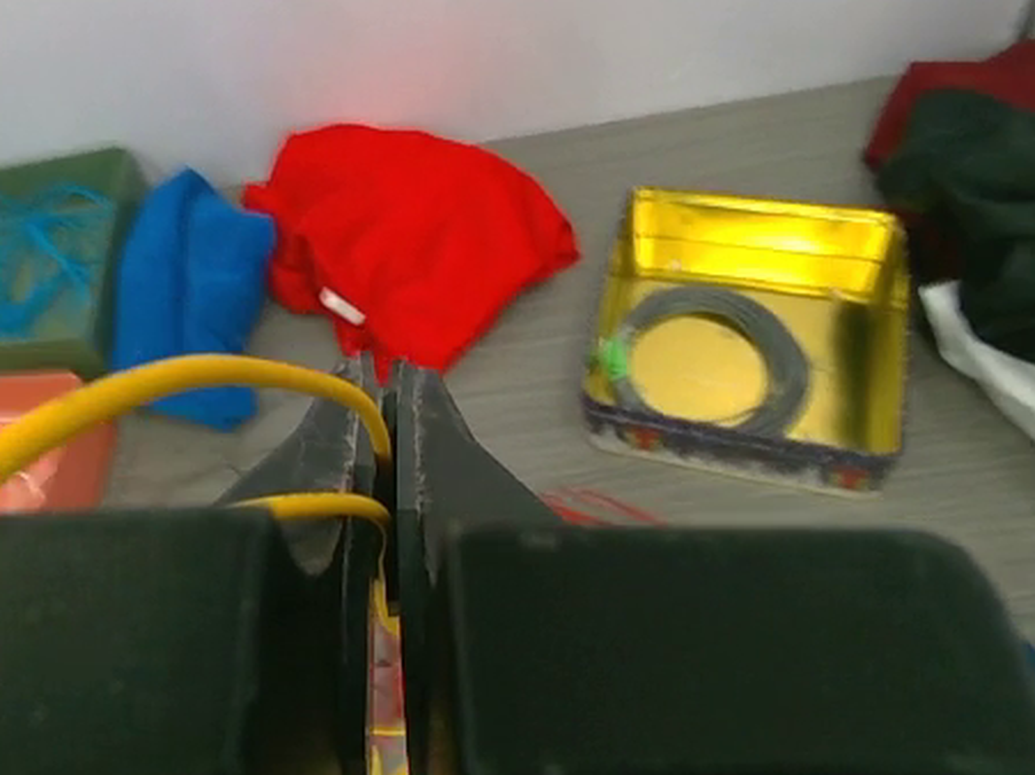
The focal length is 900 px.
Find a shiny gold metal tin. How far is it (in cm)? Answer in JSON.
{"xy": [822, 264], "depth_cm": 58.5}
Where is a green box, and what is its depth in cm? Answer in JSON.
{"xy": [76, 347], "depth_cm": 59.9}
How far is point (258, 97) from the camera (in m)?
0.687
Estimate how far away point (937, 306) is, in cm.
50.1
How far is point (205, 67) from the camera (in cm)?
66.4
